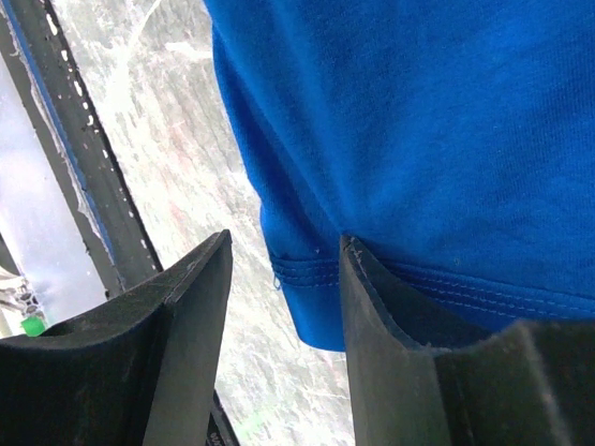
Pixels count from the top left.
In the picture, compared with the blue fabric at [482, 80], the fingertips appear lower.
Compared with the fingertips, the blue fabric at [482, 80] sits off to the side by 45 mm to the right.
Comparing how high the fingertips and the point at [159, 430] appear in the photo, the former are higher.
